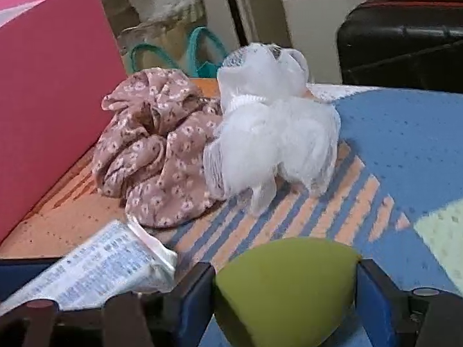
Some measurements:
With sorted(objs, key=lambda o: o.x), would the black suitcase near 442,45 appear before or after a detection at the image's centre column?

after

After spinning the image a half circle, would the black suitcase near 442,45 lie right or left of centre?

left

